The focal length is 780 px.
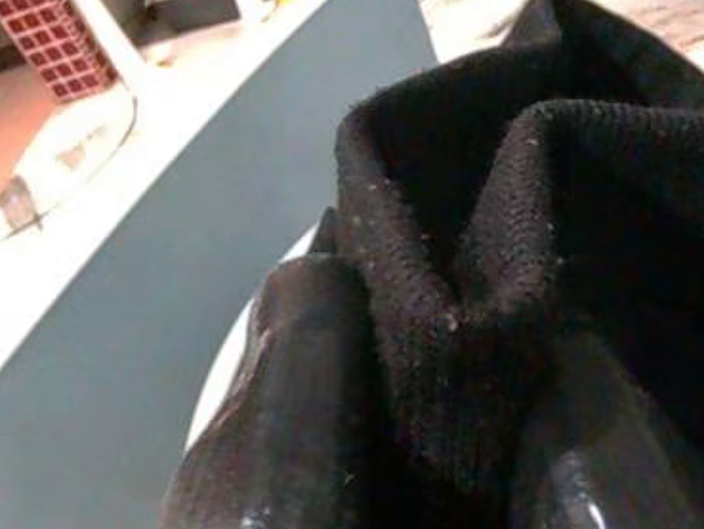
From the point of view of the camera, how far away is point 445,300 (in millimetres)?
65

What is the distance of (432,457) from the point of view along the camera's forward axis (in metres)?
0.066

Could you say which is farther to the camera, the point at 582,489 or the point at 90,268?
the point at 90,268

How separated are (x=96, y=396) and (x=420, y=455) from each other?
304mm

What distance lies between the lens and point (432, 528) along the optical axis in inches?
2.66

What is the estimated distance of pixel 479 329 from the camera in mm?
62

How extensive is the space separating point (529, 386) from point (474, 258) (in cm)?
1.7

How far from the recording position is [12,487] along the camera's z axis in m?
0.315

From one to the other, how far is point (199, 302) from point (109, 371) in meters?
0.057

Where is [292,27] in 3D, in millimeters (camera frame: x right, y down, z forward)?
(-33, -133, 426)

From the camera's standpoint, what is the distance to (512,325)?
63 millimetres

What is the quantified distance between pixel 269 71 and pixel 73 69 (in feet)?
5.488

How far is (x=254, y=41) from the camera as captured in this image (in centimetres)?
42.0

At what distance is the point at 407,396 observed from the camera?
0.065m

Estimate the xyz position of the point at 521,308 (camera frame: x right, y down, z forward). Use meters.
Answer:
(0.014, 0.004, 0.063)

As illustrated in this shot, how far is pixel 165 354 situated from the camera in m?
0.369

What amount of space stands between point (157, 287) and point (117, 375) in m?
0.045

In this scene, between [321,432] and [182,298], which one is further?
[182,298]

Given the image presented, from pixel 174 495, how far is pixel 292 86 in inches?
15.12

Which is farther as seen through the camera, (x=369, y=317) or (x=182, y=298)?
(x=182, y=298)

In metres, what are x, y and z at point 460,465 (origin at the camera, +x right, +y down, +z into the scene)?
(0.009, 0.017, 0.066)
